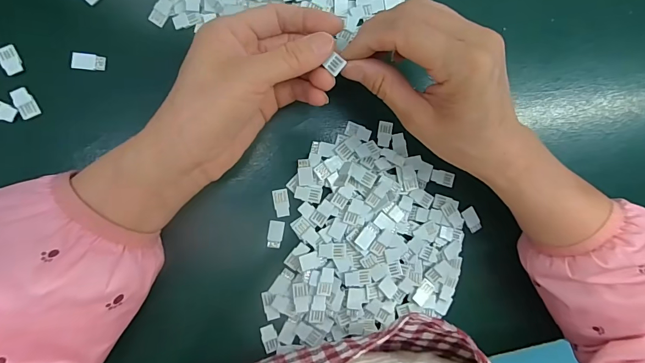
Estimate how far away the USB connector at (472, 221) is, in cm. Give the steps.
Edge pixels: (465, 208), (477, 231)
Real span: about 2.2 cm
Span in the image = sqrt((477 - 465)^2 + (231 - 208)^2) = 26 px
Focal length: about 370 px
Depth = focal length * real span / span in the image = 370 * 2.2 / 26 = 31.3 cm
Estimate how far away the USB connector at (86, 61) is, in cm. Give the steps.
Edge pixels: (70, 60), (106, 64)
Real span: about 2.6 cm
Span in the image = sqrt((106 - 70)^2 + (64 - 60)^2) = 36 px
Depth = focal length * real span / span in the image = 370 * 2.6 / 36 = 26.7 cm
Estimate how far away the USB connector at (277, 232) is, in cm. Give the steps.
Edge pixels: (277, 220), (273, 248)
Real span: about 2.2 cm
Span in the image = sqrt((277 - 273)^2 + (248 - 220)^2) = 28 px
Depth = focal length * real span / span in the image = 370 * 2.2 / 28 = 29.1 cm
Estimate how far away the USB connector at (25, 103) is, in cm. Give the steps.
Edge pixels: (16, 88), (32, 118)
Real span: about 2.4 cm
Span in the image = sqrt((32 - 16)^2 + (118 - 88)^2) = 34 px
Depth = focal length * real span / span in the image = 370 * 2.4 / 34 = 26.1 cm
